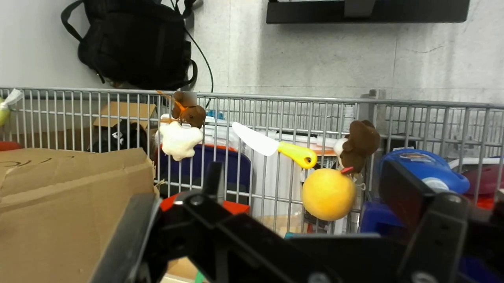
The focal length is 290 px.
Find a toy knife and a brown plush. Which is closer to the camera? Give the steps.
Toy knife: pixel (261, 142), depth ≈ 41.5 cm
Brown plush: pixel (361, 146), depth ≈ 34.1 cm
Comparison: 34.1 < 41.5
Answer: brown plush
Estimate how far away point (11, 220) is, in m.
0.31
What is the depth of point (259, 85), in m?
1.14
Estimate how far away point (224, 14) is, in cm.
115.4
